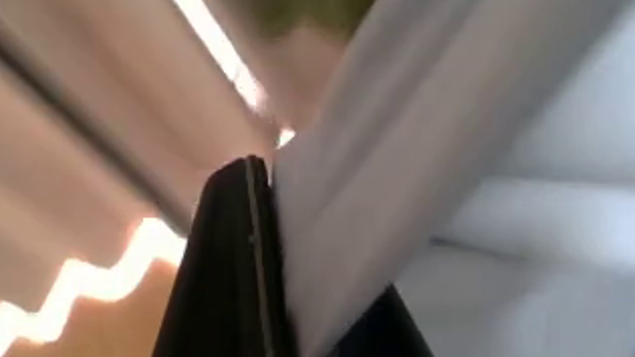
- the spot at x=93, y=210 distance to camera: 106.1cm
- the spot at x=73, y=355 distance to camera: 125.0cm
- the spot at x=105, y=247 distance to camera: 116.4cm
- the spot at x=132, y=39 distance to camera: 81.4cm
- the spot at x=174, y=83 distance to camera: 89.7cm
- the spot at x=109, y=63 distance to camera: 83.2cm
